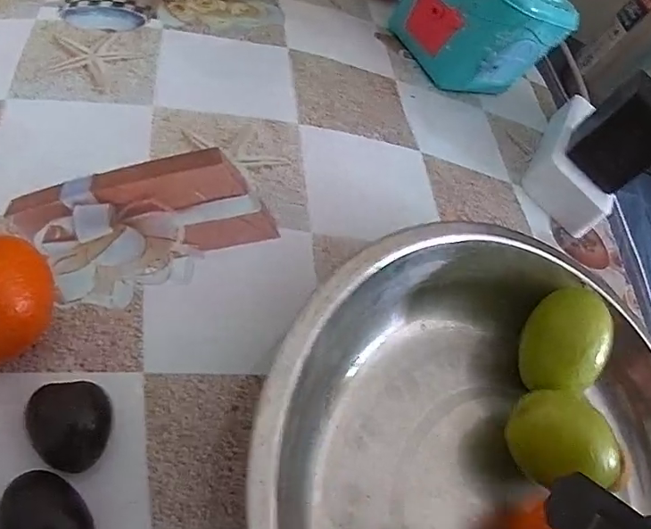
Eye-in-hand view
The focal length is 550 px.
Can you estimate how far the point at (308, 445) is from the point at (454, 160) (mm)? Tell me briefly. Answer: ~183 mm
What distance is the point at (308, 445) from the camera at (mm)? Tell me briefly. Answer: Maybe 167 mm.
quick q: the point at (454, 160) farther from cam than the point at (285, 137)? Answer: yep
